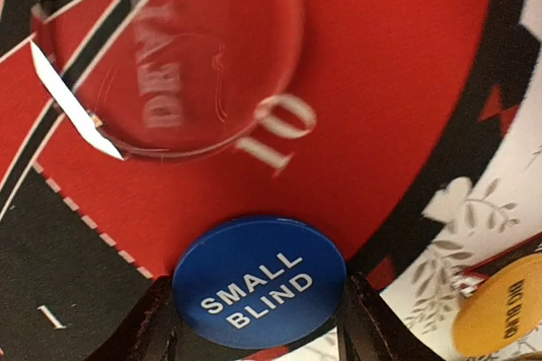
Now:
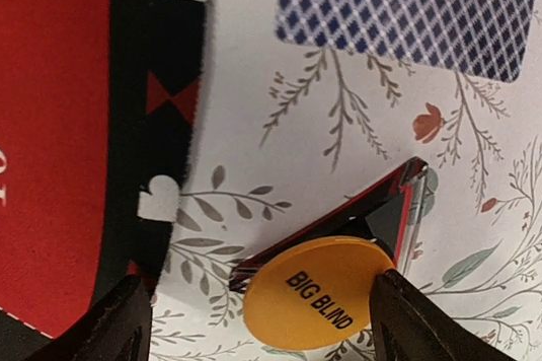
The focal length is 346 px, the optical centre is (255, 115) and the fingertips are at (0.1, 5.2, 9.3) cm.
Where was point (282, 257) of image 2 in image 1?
[514, 265]
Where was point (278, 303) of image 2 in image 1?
[487, 308]
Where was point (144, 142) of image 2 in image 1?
[467, 144]
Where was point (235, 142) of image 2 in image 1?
[513, 161]
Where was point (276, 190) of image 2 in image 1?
[517, 207]
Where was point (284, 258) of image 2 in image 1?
[515, 266]
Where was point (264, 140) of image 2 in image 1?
[529, 164]
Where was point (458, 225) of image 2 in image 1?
out of view
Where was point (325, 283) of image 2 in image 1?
[527, 293]
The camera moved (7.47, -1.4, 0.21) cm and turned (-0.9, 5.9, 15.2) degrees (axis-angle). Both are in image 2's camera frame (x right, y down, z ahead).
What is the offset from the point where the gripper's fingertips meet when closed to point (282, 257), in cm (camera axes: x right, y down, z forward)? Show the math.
Same point in image 1: (514, 265)
Lens distortion: too large to triangulate
Estimated depth ≈ 8.6 cm
Right of the camera ≈ 0.7 cm
Down from the camera ≈ 3.7 cm
Offset = (right, down, depth) − fingertips = (0.7, 3.7, 8.6) − (0.1, 5.2, 9.3) = (0.6, -1.5, -0.7) cm
Would the fingertips close on that exact spot? maybe
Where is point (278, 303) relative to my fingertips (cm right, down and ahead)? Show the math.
Same point in image 1: (487, 308)
Lens distortion: too large to triangulate
Estimated depth ≈ 9.0 cm
Right of the camera ≈ 0.6 cm
Down from the camera ≈ 5.4 cm
Offset = (right, down, depth) − fingertips = (0.6, 5.4, 9.0) − (0.1, 5.2, 9.3) = (0.5, 0.2, -0.3) cm
Would the fingertips close on that exact spot? yes
